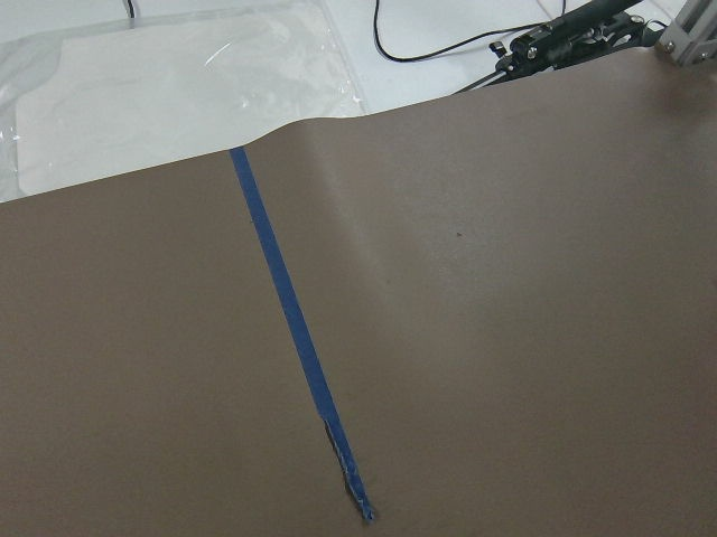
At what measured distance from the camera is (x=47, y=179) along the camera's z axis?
18.44 inches

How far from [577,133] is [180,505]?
1.197 feet

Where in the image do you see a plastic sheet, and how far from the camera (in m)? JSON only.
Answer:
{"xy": [169, 78], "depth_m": 0.535}

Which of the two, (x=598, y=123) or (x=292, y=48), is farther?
(x=292, y=48)

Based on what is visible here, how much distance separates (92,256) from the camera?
1.066ft

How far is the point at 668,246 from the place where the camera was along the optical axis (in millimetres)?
355

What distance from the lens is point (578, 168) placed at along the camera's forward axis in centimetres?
38.1

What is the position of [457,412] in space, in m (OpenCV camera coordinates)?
(0.056, 0.080, 0.295)

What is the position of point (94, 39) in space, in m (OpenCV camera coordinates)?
(-0.281, -0.247, 0.552)

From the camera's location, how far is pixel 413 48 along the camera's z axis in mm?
587

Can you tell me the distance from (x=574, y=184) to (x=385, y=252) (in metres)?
0.150

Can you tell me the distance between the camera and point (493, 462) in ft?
0.932

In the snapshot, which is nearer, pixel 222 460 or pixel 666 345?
pixel 222 460

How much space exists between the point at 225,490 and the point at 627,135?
1.224 feet

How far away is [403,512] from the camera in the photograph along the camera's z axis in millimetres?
270

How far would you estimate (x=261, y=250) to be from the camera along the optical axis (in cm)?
33.4

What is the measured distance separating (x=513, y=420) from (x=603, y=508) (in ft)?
0.205
